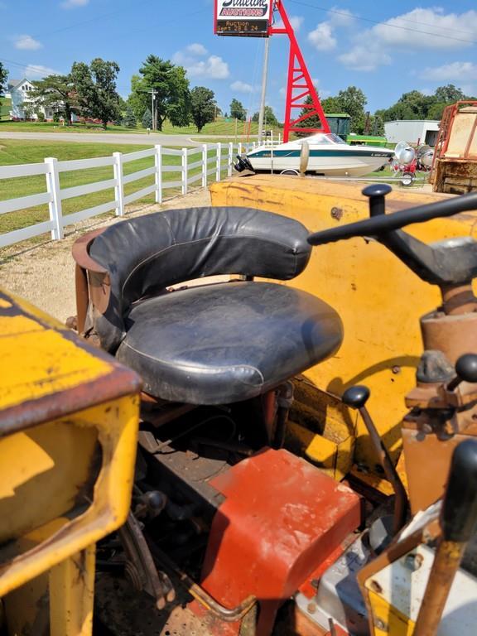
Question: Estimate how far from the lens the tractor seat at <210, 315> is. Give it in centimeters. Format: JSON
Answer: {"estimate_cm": 147.8}

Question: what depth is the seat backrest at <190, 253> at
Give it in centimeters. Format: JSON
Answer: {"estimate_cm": 167.0}

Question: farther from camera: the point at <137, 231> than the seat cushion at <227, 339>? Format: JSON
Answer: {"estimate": true}

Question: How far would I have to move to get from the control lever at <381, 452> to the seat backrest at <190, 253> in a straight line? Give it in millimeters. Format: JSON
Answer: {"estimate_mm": 664}

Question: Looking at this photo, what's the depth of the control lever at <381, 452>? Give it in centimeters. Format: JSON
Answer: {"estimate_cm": 126.6}

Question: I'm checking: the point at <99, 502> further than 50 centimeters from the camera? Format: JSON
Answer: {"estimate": true}

